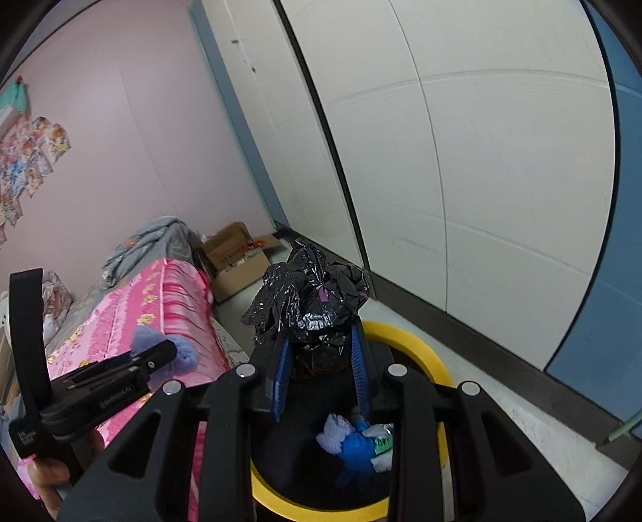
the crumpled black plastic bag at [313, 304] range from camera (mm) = 117
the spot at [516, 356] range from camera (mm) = 465
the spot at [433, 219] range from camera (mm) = 540
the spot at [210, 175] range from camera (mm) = 1541
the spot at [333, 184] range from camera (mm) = 842
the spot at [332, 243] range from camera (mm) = 1154
